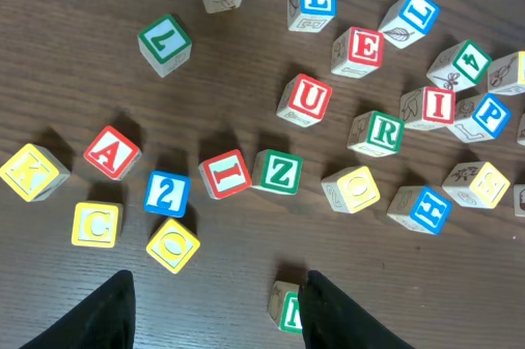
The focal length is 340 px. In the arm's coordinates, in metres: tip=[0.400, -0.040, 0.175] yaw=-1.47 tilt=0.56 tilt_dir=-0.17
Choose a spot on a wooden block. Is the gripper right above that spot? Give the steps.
Wooden block: at (172, 248)
Going straight down, the gripper lands at: (178, 234)
Error right in the image ≈ -0.004 m
Error up in the image ≈ -0.010 m
Image right, in the arm's axes = (cos(yaw), sin(yaw)) = (cos(-1.47), sin(-1.47)) = (0.101, -0.995)
Image up, in the arm's axes = (-sin(yaw), cos(yaw)) = (0.995, 0.101)
Move = error right * image right + error up * image up = -0.004 * (0.101, -0.995) + (-0.010) * (0.995, 0.101) = (-0.010, 0.003) m
Goal = tip + move = (0.400, -0.040) + (-0.010, 0.003) = (0.390, -0.037) m
Distance to move = sqrt((-0.010)^2 + 0.003^2) = 0.010 m
Lined up (within 0.02 m)? 0.010 < 0.02, so yes
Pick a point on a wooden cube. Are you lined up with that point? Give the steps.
Wooden cube: at (463, 62)
Going straight down, the gripper lands at: (178, 234)
Error right in the image ≈ 0.240 m
Error up in the image ≈ 0.145 m
Image right, in the arm's axes = (cos(yaw), sin(yaw)) = (cos(-1.47), sin(-1.47)) = (0.101, -0.995)
Image up, in the arm's axes = (-sin(yaw), cos(yaw)) = (0.995, 0.101)
Move = error right * image right + error up * image up = 0.240 * (0.101, -0.995) + 0.145 * (0.995, 0.101) = (0.169, -0.224) m
Goal = tip + move = (0.400, -0.040) + (0.169, -0.224) = (0.569, -0.264) m
Distance to move = sqrt(0.169^2 + (-0.224)^2) = 0.281 m
Lined up (within 0.02 m)? 0.281 >= 0.02, so no
